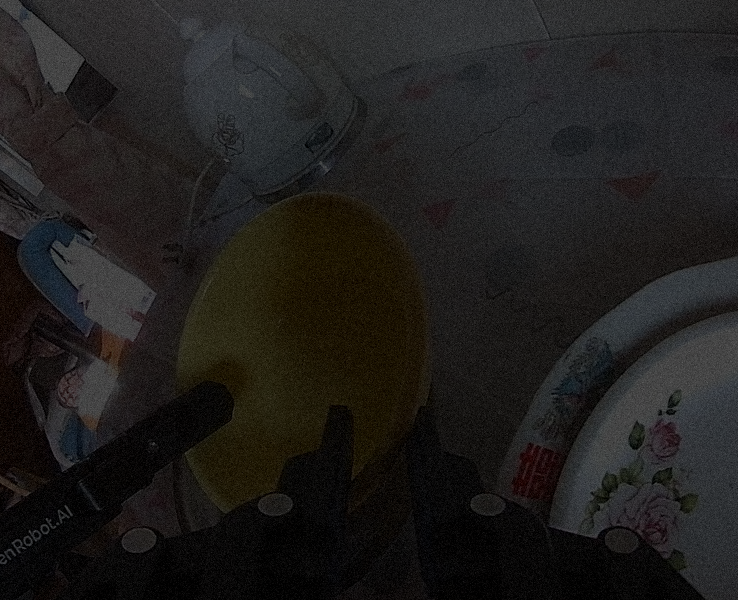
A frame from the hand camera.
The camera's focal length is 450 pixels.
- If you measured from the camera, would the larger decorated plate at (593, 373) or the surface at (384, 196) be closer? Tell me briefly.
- Looks like the larger decorated plate at (593, 373).
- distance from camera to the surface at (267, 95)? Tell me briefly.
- Estimated at 35.1 cm.
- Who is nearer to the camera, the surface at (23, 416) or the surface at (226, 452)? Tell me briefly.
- Looks like the surface at (226, 452).
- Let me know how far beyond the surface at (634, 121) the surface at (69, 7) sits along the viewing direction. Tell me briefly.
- Roughly 20.8 cm.
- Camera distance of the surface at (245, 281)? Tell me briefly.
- About 18.5 cm from the camera.
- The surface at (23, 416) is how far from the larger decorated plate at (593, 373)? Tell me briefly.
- That's roughly 324.7 cm.
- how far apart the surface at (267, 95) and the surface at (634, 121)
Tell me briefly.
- I get 29.2 cm.
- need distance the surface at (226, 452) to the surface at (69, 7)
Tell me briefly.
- Around 69.7 cm.
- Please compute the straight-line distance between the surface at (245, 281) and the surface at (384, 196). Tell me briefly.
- Looks like 18.1 cm.
